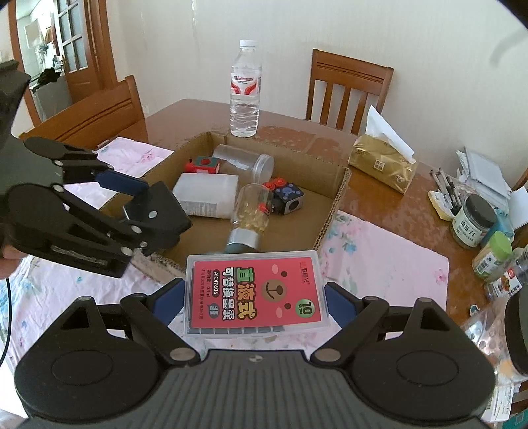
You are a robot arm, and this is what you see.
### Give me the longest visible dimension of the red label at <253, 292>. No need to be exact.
~0.07 m

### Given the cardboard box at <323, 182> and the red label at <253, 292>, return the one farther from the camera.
the cardboard box

